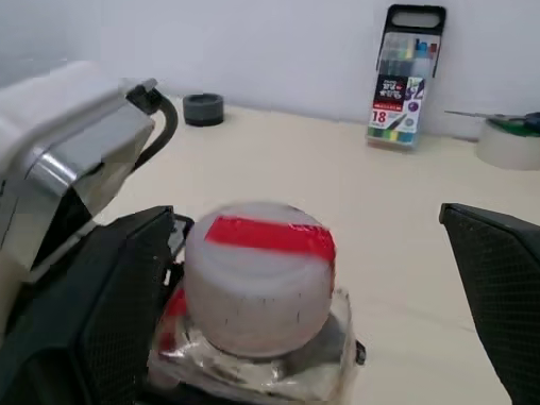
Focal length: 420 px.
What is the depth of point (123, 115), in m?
0.119
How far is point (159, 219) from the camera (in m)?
0.092
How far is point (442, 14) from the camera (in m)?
0.575
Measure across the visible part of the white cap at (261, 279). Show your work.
Real span ~ 3.9 cm
Edge pixels: (184, 279), (333, 279)
Apparent span = 333 - 184 = 149 px
